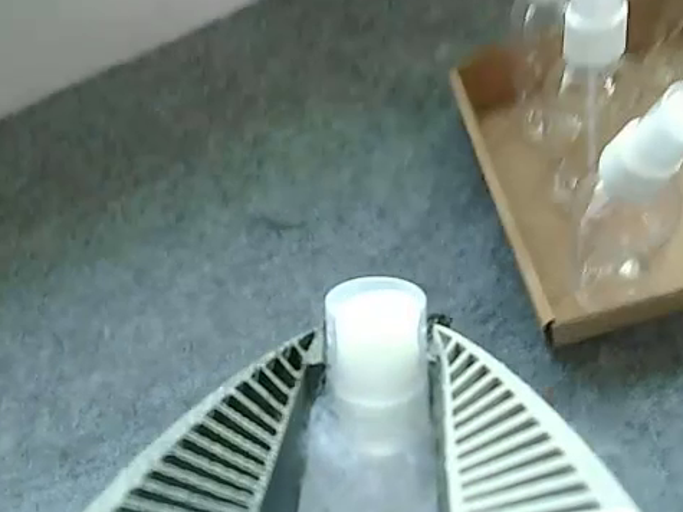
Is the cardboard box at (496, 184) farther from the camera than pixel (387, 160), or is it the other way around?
pixel (387, 160)
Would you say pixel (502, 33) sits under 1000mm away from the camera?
yes
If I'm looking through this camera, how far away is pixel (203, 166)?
437mm
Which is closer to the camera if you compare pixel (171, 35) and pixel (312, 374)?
pixel (312, 374)
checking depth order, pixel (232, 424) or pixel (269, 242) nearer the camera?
pixel (232, 424)
